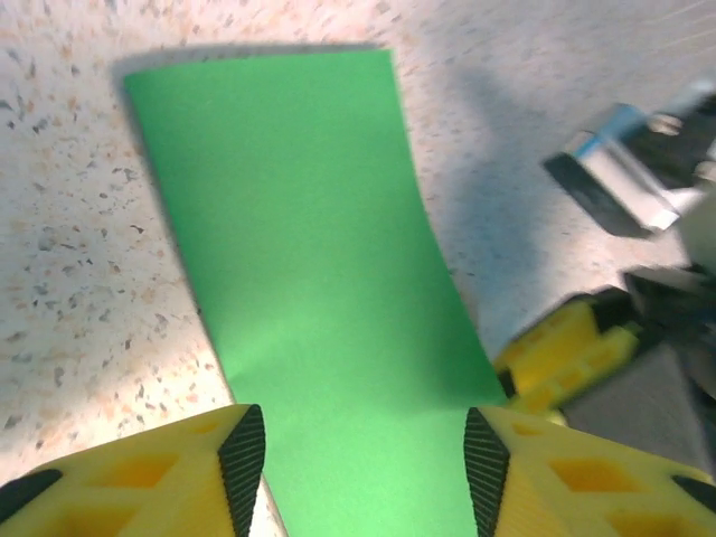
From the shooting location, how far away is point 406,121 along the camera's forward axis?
0.593ft

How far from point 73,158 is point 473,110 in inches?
6.52

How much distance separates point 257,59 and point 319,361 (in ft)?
0.345

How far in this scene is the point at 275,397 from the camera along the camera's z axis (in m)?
0.146

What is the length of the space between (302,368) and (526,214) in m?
0.147

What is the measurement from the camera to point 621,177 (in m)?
0.134

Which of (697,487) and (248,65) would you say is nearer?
(697,487)

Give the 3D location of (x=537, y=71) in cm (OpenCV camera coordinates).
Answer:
(9.8, -10.8, 23.7)

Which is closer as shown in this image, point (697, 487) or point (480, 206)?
point (697, 487)

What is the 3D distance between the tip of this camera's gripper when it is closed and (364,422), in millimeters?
77

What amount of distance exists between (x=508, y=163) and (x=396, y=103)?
0.246ft

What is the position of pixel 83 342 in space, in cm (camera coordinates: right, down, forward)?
(-7.3, 2.0, 11.4)

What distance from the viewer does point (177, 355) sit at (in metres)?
0.128

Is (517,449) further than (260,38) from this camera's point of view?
No

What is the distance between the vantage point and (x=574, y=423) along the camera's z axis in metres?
0.125

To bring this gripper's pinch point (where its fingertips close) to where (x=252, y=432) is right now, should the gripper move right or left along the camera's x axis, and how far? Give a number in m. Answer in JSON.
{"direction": "left", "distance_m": 0.022}

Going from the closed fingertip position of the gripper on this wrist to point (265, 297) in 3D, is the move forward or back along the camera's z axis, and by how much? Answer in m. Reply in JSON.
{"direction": "forward", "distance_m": 0.051}

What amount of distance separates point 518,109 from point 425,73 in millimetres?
67

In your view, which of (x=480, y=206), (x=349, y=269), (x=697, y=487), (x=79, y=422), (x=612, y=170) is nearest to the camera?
(x=697, y=487)

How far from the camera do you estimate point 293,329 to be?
150 mm

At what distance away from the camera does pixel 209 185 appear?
0.134 metres

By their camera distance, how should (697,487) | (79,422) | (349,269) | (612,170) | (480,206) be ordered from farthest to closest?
(480,206) > (349,269) > (612,170) > (79,422) > (697,487)

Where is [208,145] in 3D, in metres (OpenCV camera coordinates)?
(-0.046, -0.038, 0.134)

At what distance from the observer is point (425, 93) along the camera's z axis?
187 millimetres

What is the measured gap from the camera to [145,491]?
59 mm

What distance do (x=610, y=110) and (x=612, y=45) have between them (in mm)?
202

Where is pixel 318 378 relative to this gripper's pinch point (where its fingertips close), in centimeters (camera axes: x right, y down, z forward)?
(-1.5, 0.5, 6.2)
